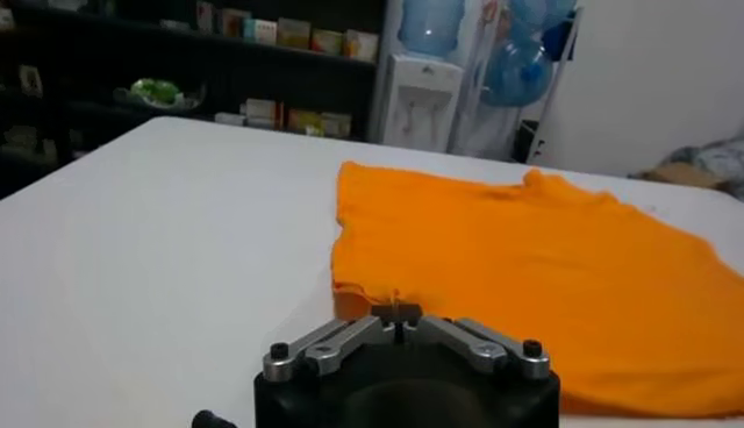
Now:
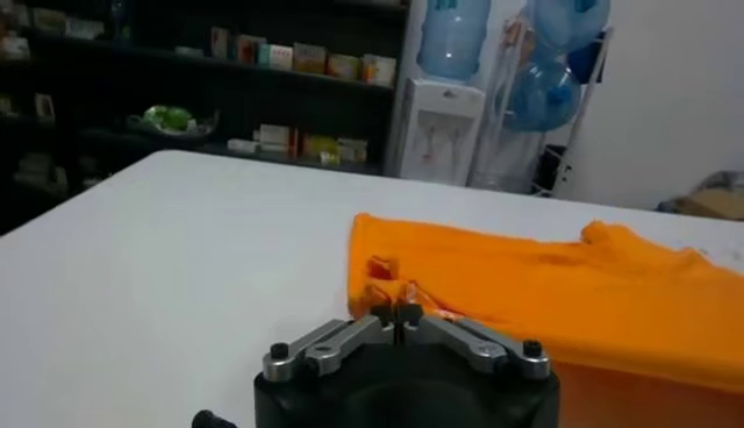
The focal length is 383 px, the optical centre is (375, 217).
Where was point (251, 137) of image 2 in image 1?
[238, 111]
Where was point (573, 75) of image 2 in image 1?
[546, 53]
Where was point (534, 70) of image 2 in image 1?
[509, 47]
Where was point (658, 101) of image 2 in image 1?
[628, 79]
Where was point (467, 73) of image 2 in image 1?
[446, 50]
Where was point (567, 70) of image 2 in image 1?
[541, 48]
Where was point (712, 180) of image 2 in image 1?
[675, 155]
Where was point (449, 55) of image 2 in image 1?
[428, 32]
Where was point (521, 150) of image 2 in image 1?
[498, 125]
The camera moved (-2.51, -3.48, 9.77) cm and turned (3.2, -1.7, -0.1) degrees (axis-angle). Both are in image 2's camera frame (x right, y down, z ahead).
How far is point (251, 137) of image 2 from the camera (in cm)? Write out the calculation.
Same point in image 1: (238, 111)
Lens distortion: small
With the camera's turn undone = (238, 111) rotated by (-3.2, 1.7, 0.1) degrees = (253, 134)
Disparity in y = 134 − 137 = -3 px, too small to triangulate
Estimated depth ≈ 195.5 cm
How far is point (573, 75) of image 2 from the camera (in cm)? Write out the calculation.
Same point in image 1: (546, 53)
Lens distortion: small
With the camera's turn undone = (546, 53) rotated by (-3.2, 1.7, 0.1) degrees = (556, 76)
Disparity in x = 556 − 573 = -17 px
Pixels from centre = 556 − 375 = 181 px
Depth = (focal length × move right − pixels from centre × move ahead) ÷ disparity = (383 × (-2.51) − 181 × 9.77) ÷ (-17) = (-961.33 − 1768.37) ÷ (-17) = -2729.7 ÷ (-17) = 160.6 cm
